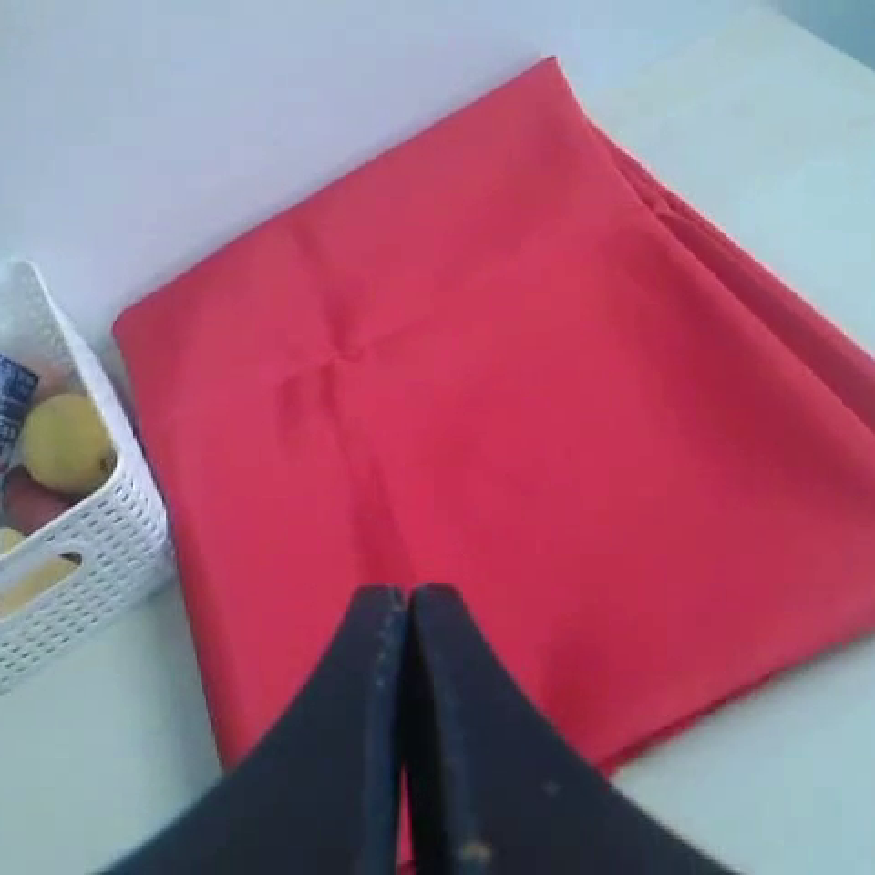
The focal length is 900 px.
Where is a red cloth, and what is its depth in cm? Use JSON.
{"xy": [551, 401], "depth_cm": 45.9}
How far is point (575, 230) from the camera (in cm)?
51.9
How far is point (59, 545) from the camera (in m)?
0.405
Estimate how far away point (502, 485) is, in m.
0.440
